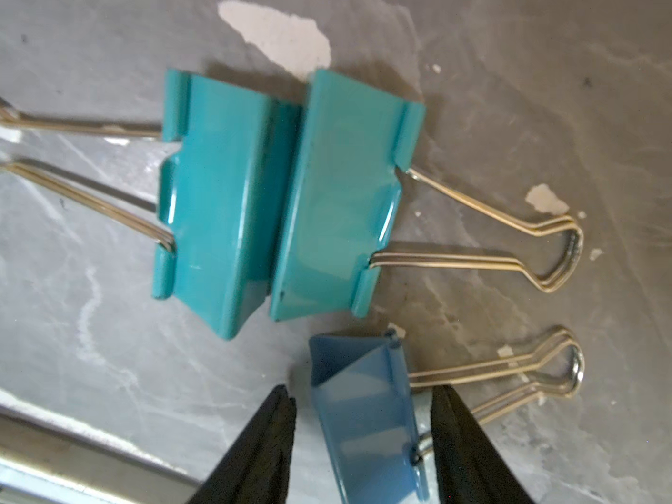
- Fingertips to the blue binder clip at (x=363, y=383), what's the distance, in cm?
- 1.3 cm
